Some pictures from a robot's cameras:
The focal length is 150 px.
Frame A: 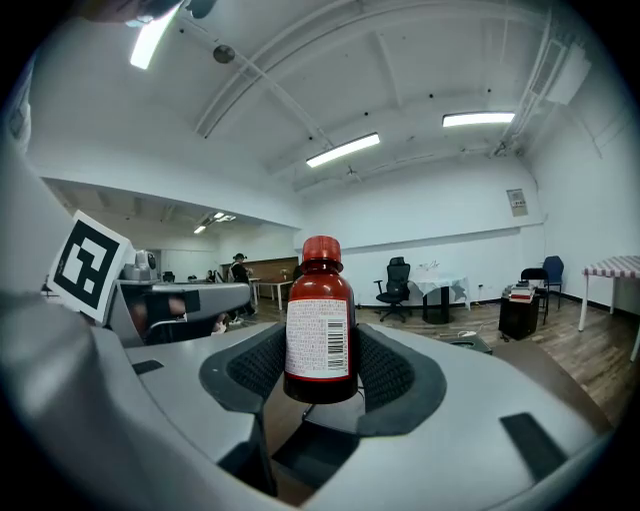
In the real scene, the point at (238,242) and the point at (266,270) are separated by 2.29 m, point to point.
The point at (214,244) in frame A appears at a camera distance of 7.28 m.
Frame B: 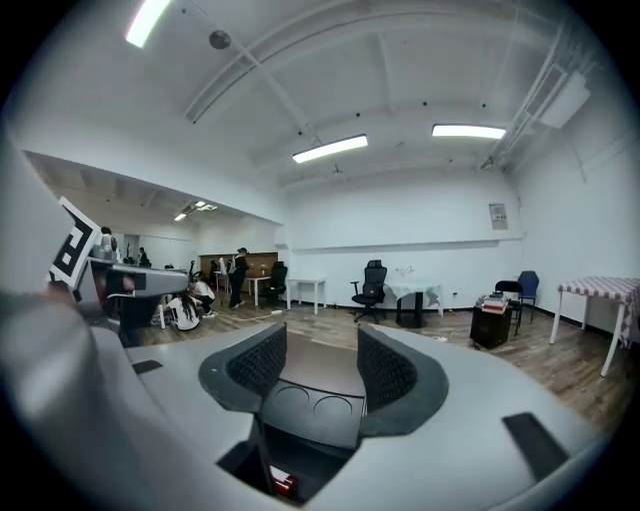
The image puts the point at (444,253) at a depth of 2.83 m.
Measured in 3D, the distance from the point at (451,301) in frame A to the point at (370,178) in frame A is 3.48 m.
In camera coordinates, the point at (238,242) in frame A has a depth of 6.43 m.
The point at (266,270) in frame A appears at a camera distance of 5.44 m.
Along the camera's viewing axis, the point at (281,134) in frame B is 2.58 m out.
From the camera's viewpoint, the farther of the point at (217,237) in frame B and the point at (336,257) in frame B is the point at (217,237) in frame B.
